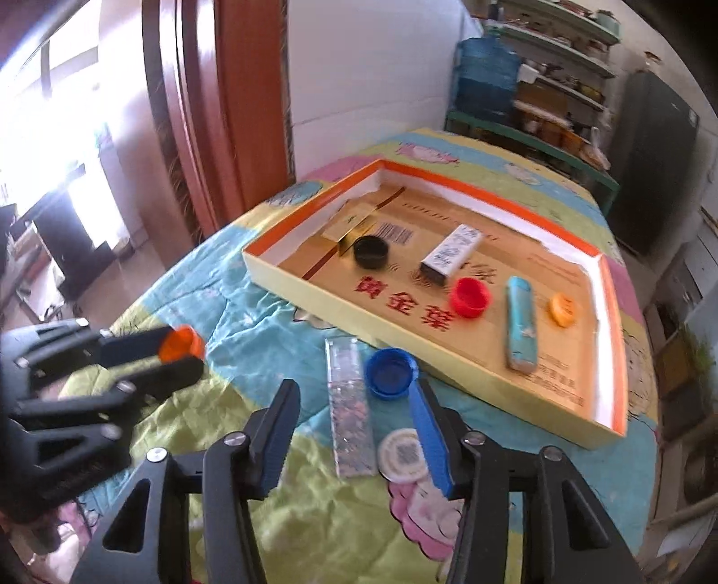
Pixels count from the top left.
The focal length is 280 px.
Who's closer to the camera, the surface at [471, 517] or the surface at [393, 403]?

The surface at [471, 517] is nearer the lens.

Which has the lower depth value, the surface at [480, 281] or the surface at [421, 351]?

The surface at [421, 351].

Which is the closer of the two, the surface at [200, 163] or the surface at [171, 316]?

Pretty sure it's the surface at [171, 316].

